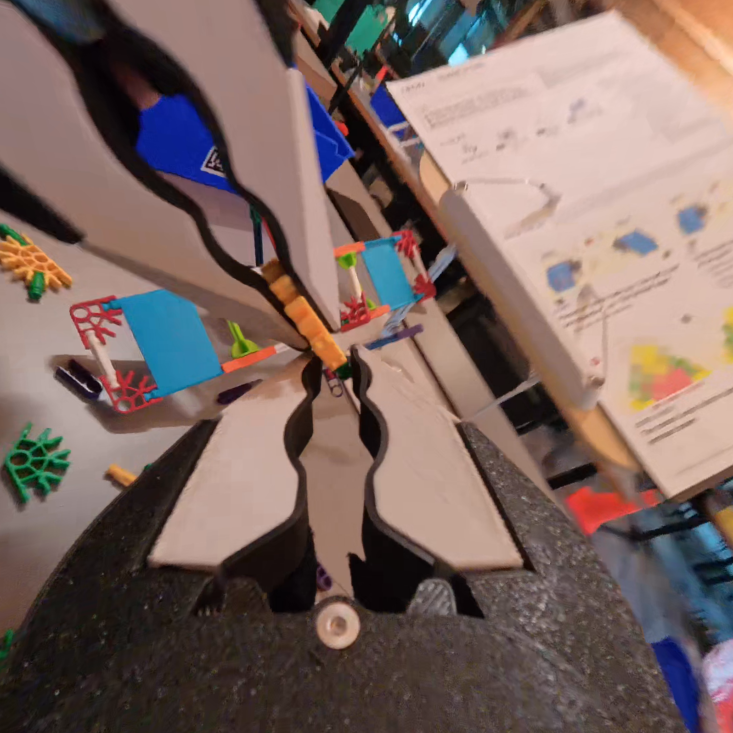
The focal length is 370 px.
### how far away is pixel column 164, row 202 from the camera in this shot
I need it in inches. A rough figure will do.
It's 3 inches away.

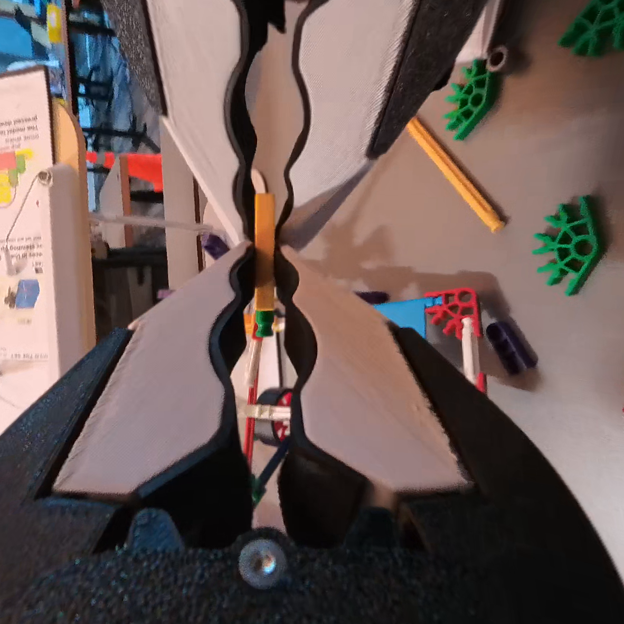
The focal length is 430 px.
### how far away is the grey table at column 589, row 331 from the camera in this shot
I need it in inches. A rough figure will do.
It's 7 inches away.

